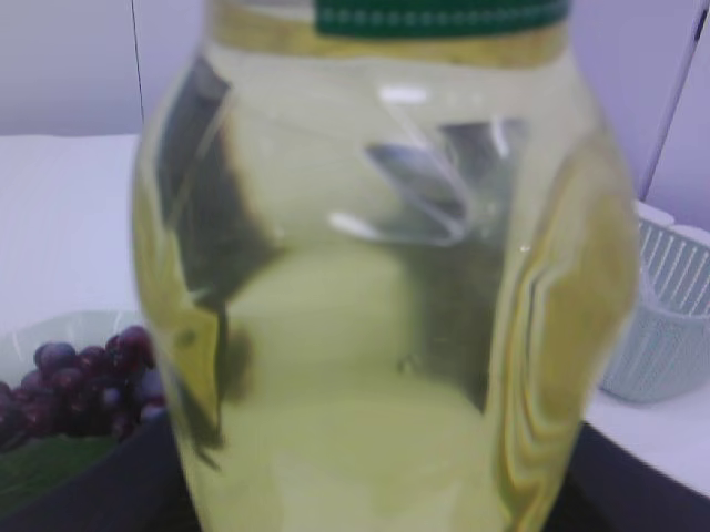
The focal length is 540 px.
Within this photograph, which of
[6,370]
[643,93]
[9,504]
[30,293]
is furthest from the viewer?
[643,93]

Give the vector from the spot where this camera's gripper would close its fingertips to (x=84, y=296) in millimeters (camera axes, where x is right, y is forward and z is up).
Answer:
(-244, 371, -12)

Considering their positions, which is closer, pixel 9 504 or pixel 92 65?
pixel 9 504

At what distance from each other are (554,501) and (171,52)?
108.8cm

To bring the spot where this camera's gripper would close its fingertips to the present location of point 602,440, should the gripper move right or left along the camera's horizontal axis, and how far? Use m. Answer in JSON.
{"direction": "right", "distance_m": 0.035}

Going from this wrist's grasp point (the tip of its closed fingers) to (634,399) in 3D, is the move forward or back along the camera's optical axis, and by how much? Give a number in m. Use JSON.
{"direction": "forward", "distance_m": 0.292}

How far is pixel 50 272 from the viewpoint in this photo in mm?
523

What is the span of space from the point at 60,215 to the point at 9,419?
42.2 centimetres

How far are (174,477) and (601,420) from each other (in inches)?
15.62

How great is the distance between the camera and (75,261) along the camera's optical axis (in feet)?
1.788

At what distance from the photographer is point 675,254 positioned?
0.502 metres

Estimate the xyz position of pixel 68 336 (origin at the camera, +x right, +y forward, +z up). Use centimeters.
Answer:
(-19.1, 36.6, -5.9)

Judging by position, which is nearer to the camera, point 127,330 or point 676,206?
point 127,330

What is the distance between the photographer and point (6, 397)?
11.18 inches

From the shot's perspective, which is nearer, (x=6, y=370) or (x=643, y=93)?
(x=6, y=370)

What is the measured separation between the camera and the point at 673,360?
1.268 ft

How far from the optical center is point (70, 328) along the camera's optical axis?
1.206 ft

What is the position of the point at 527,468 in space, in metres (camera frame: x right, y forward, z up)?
(0.026, 0.085, -0.034)

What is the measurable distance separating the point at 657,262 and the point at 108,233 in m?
0.562

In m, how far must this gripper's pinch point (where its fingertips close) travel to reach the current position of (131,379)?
0.258

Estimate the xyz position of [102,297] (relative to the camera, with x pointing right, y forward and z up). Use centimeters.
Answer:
(-22.6, 49.2, -4.4)

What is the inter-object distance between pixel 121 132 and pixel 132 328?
0.794 meters

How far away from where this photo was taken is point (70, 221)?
2.044 ft

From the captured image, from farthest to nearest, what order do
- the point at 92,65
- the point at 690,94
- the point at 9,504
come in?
the point at 92,65 > the point at 690,94 > the point at 9,504

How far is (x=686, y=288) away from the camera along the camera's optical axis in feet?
1.612

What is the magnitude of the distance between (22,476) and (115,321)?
5.38 inches

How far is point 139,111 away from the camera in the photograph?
3.392ft
